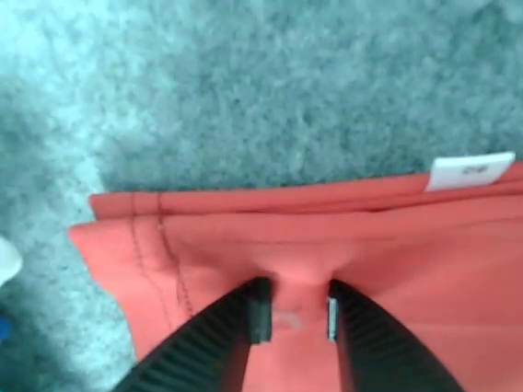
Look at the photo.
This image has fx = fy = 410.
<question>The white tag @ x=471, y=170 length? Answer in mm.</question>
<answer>21</answer>
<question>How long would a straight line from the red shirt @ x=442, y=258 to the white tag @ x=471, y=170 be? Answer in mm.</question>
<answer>26</answer>
